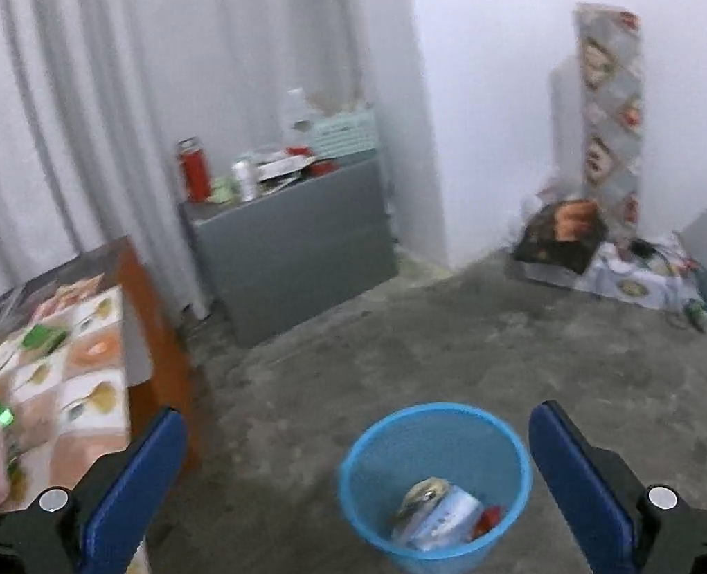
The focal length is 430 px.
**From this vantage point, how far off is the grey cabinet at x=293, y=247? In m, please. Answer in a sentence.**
From the lens, the grey cabinet at x=293, y=247 is about 1.162 metres away.

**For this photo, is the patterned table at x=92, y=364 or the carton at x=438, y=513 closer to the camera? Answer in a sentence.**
Looking at the patterned table at x=92, y=364 and the carton at x=438, y=513, the camera sits closer to the patterned table.

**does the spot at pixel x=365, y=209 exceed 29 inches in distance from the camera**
yes

